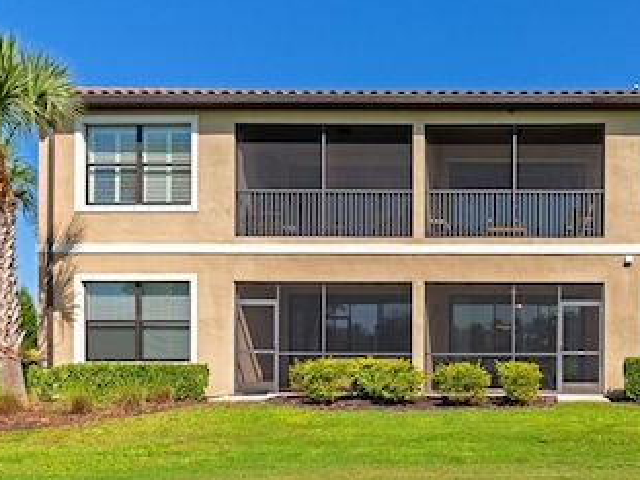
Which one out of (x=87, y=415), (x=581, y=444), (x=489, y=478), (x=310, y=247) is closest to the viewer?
(x=489, y=478)

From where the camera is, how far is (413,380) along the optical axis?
13.3 metres

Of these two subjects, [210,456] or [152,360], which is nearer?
[210,456]

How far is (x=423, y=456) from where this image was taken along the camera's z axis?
359 inches

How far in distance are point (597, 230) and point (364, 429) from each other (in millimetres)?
7697

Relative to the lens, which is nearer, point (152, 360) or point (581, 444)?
point (581, 444)

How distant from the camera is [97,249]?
1601cm

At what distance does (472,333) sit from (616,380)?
4095 millimetres

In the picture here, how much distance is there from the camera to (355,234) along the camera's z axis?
628 inches

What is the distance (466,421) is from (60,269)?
10.1 meters

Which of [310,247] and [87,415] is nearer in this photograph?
[87,415]

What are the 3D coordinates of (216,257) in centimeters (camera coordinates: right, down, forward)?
(-229, 41, 1569)

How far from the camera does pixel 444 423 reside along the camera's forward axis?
11102mm

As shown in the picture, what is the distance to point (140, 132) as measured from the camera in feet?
52.9

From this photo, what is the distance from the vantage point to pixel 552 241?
47.3 feet

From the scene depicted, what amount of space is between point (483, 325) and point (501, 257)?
9.86ft

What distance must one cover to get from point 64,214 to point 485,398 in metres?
10.4

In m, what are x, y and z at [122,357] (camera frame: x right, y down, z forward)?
(-4.45, 2.73, 16.03)

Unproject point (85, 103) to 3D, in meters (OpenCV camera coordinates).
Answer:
(-5.11, -3.04, 15.70)

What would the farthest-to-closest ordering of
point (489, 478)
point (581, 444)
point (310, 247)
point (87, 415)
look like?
point (310, 247) > point (87, 415) > point (581, 444) > point (489, 478)

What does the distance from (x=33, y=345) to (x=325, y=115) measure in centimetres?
1776

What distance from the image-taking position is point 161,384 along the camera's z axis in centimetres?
1434

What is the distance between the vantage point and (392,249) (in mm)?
15141
